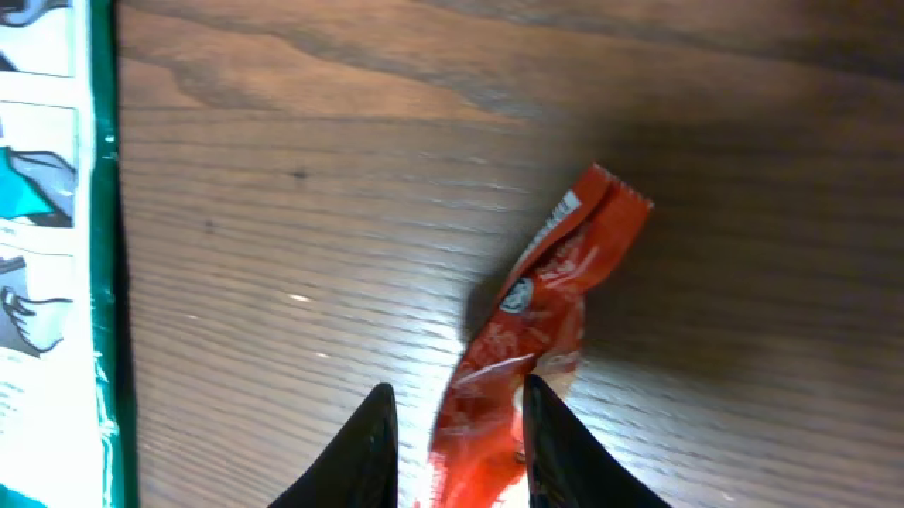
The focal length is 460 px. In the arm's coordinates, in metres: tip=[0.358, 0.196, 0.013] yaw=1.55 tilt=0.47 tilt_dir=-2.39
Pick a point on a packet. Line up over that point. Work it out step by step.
Packet: at (526, 343)
Spot straight below the gripper: (448, 418)
Gap right in the picture ≈ 0.015 m
Gap up in the picture ≈ 0.016 m
Picture right, in the arm's axes = (cos(yaw), sin(yaw)) = (cos(1.55), sin(1.55)) = (0.021, 1.000)
Picture up, in the arm's axes = (-sin(yaw), cos(yaw)) = (-1.000, 0.021)
Move = gap right * picture right + gap up * picture up = 0.015 * (0.021, 1.000) + 0.016 * (-1.000, 0.021) = (-0.016, 0.015) m
Goal = tip + move = (0.358, 0.196) + (-0.016, 0.015) = (0.342, 0.211) m
Distance to move = sqrt((-0.016)^2 + 0.015^2) = 0.022 m
Lined up before moving (within 0.02 m)? 0.022 >= 0.02, so no
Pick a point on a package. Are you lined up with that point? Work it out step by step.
Package: at (61, 453)
Spot straight below the gripper: (448, 418)
Gap right in the picture ≈ -0.152 m
Gap up in the picture ≈ -0.045 m
Picture right, in the arm's axes = (cos(yaw), sin(yaw)) = (cos(1.55), sin(1.55)) = (0.021, 1.000)
Picture up, in the arm's axes = (-sin(yaw), cos(yaw)) = (-1.000, 0.021)
Move = gap right * picture right + gap up * picture up = -0.152 * (0.021, 1.000) + (-0.045) * (-1.000, 0.021) = (0.042, -0.153) m
Goal = tip + move = (0.358, 0.196) + (0.042, -0.153) = (0.400, 0.043) m
Distance to move = sqrt(0.042^2 + (-0.153)^2) = 0.159 m
Lined up (within 0.02 m)? 0.159 >= 0.02, so no
